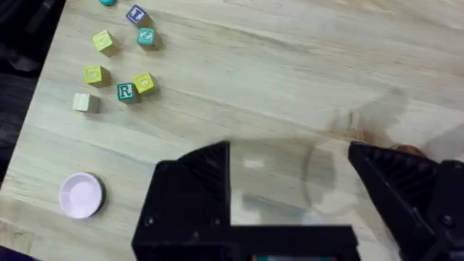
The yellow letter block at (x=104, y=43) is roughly 3.6 centimeters across.
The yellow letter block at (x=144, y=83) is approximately 3.5 centimeters in width.
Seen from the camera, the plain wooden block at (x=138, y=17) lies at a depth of 47.9 centimeters.
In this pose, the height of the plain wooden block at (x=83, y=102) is 3.3 centimeters.
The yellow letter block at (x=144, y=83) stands 3.3 centimeters high.
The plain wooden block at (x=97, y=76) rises 3.3 centimeters from the table.
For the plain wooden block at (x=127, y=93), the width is 3.5 centimeters.
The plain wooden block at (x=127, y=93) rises 3.3 centimeters from the table.
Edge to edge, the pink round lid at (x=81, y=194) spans 8.3 centimeters.
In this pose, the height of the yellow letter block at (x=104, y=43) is 3.4 centimeters.
